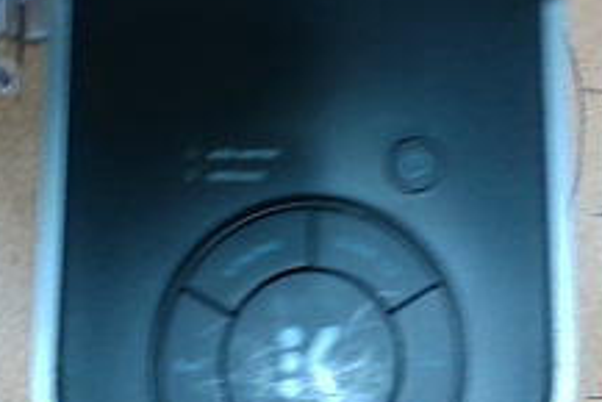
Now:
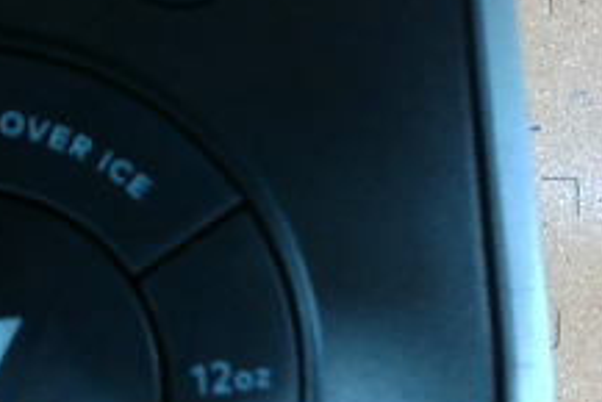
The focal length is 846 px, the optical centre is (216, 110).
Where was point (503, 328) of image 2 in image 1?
[551, 348]
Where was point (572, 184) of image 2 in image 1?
out of view
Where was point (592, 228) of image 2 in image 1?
out of view
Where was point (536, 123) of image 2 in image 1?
out of view
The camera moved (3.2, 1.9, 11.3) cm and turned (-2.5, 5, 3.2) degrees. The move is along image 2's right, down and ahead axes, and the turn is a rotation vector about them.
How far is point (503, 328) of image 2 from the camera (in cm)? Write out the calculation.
Match in image 1: (551, 348)
Lens distortion: small
Corrected for the turn = (551, 348) rotated by (2.5, -5, -3.2) degrees = (476, 286)
Parallax in y = 286 − 328 = -42 px
Pixels from centre = 286 − 110 = 176 px
Depth = (focal length × move down − pixels from centre × move ahead) ÷ parallax = (846 × 1.9 − 176 × 11.3) ÷ (-42) = (1607.4 − 1988.8) ÷ (-42) = -381.4 ÷ (-42) = 9.1 cm
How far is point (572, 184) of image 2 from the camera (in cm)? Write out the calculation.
Match in image 1: out of view, so can't triangulate
Depth by eye ≈ 42.5 cm
